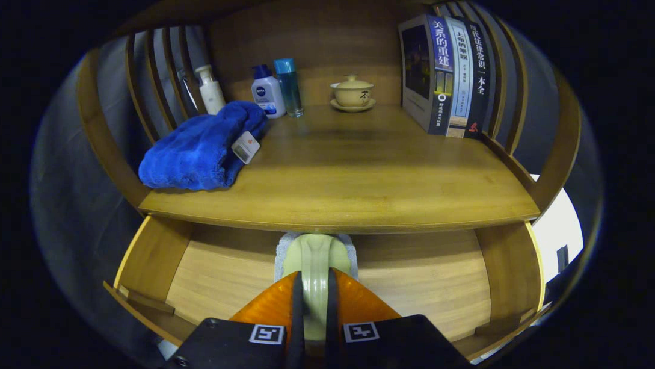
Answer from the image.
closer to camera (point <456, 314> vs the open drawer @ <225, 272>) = point <456, 314>
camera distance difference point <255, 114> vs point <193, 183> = 0.073 meters
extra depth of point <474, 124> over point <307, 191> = 0.046 meters
